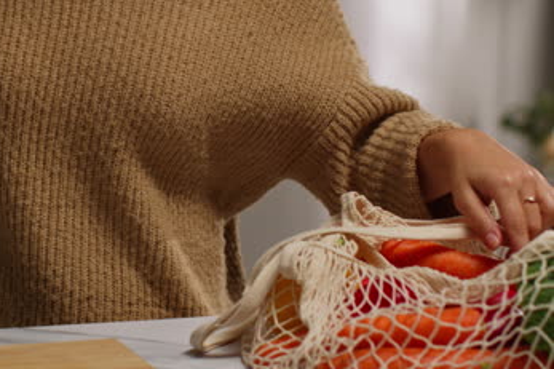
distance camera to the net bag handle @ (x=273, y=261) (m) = 1.28
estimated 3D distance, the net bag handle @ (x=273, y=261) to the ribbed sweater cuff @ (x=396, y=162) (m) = 0.43
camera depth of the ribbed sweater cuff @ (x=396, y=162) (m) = 1.66
